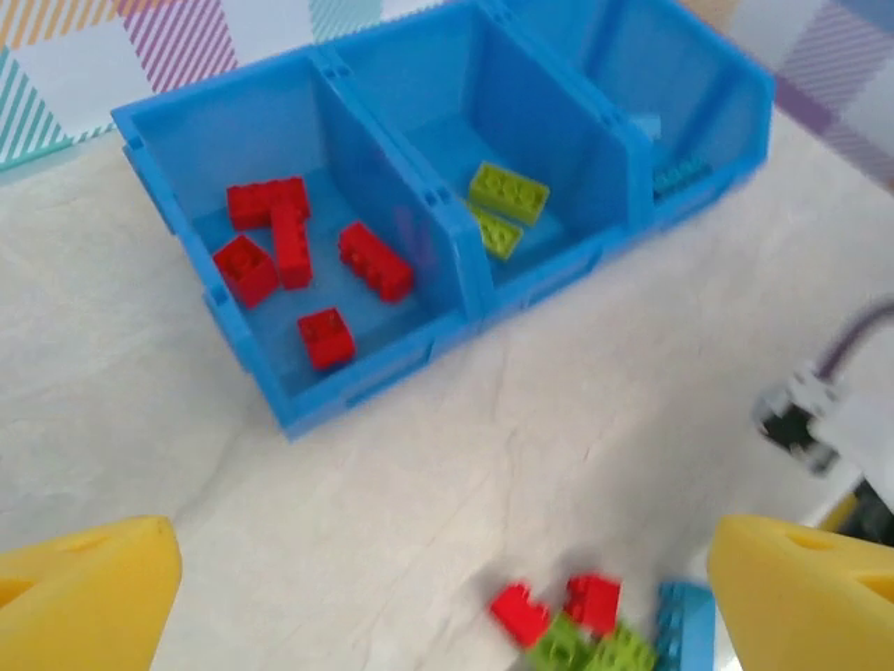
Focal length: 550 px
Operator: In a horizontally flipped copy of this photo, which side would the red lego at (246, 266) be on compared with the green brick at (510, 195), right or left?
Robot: right
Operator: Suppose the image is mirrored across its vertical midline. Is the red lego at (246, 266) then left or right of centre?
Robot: right
